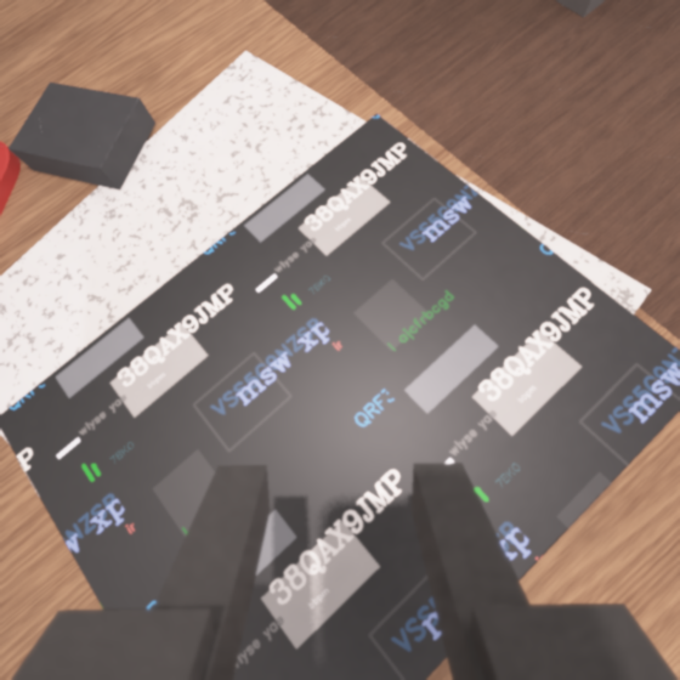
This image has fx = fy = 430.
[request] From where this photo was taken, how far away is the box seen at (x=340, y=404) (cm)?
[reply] 18.1 centimeters.
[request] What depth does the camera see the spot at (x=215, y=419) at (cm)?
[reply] 18.4 centimeters.
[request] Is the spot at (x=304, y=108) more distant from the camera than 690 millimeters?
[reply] No.
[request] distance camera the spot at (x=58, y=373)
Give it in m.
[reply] 0.199 meters.
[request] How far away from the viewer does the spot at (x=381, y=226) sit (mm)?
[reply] 205 millimeters.
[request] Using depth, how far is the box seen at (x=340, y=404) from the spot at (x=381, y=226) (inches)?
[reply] 3.4 inches.
